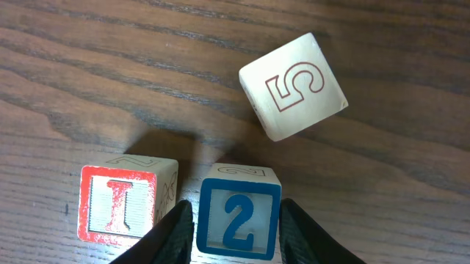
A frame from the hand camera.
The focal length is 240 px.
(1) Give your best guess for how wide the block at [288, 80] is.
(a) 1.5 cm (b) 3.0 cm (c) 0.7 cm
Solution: b
